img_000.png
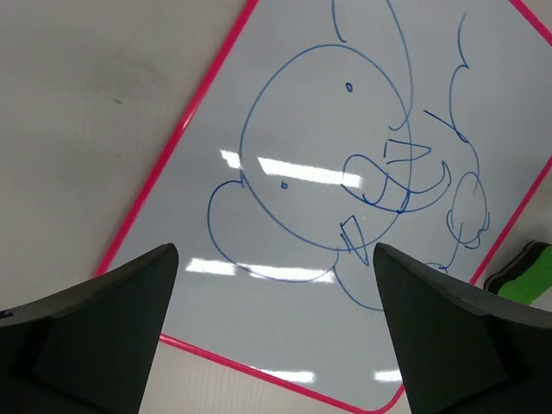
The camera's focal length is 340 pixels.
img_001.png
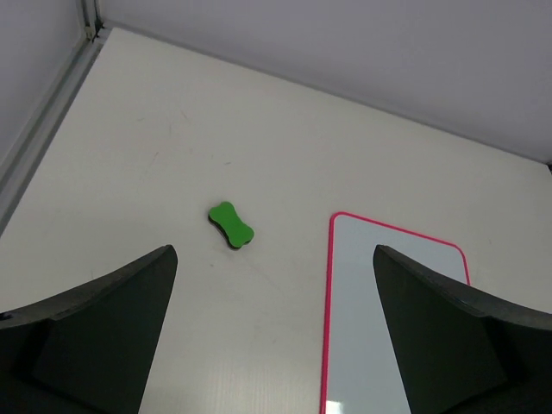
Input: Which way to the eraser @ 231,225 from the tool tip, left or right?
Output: left
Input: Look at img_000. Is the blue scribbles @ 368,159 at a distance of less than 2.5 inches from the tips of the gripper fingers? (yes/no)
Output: no
